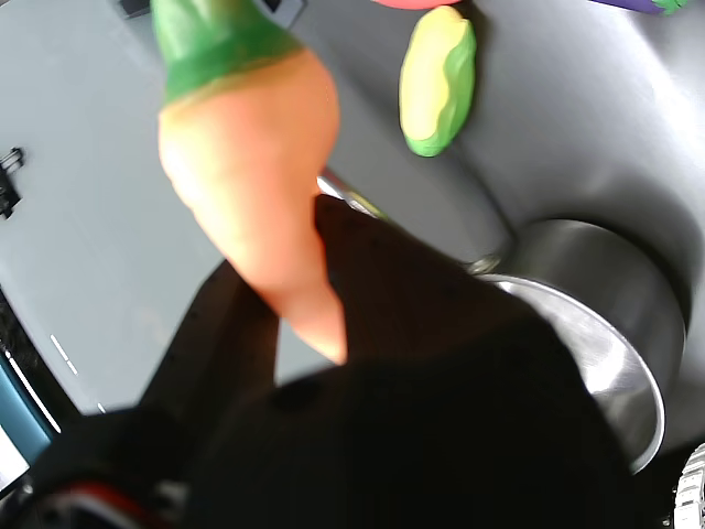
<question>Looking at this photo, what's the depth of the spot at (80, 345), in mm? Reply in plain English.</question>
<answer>The spot at (80, 345) has a depth from the camera of 466 mm.</answer>
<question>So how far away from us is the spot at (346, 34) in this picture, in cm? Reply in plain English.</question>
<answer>Measured from the camera, the spot at (346, 34) is 37.7 cm away.</answer>
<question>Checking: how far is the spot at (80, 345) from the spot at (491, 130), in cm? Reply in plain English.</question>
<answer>Between the spot at (80, 345) and the spot at (491, 130), the distance is 46.9 cm.</answer>
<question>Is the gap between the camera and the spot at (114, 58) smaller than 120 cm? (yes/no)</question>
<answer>yes</answer>
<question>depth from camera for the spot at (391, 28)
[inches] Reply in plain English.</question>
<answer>Measured from the camera, the spot at (391, 28) is 13.4 in away.</answer>
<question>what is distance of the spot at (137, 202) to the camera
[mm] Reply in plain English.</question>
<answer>From where the picture was taken, the spot at (137, 202) is about 511 mm away.</answer>
